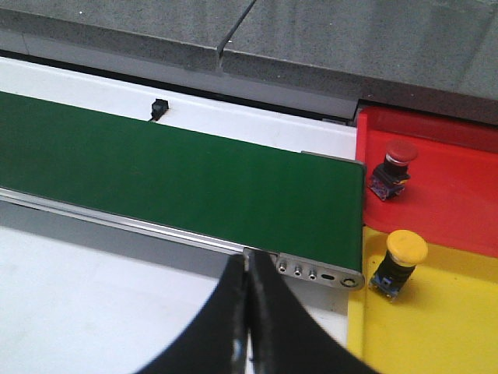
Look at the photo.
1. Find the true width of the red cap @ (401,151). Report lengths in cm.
I'd say 3.5 cm.
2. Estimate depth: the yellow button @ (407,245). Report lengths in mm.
About 363 mm from the camera.
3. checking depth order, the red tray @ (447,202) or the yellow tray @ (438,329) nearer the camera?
Closer: the yellow tray
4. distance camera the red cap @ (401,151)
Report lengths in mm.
Around 459 mm.
